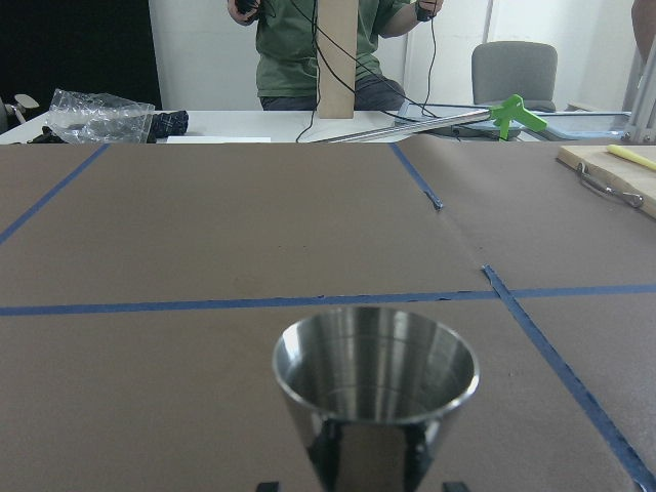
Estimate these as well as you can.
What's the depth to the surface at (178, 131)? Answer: 1.06 m.
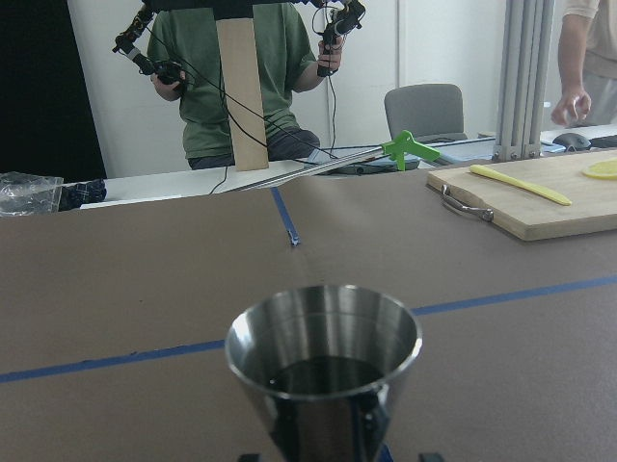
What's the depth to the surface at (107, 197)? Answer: 1.10 m.
